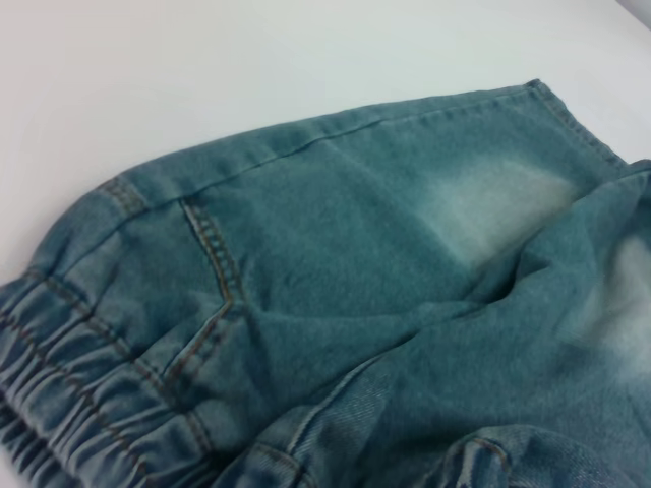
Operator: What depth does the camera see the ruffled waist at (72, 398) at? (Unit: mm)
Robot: 224
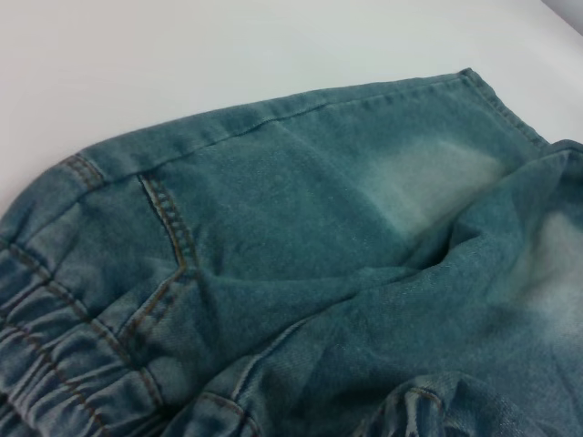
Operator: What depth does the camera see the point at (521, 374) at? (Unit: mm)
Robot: 306
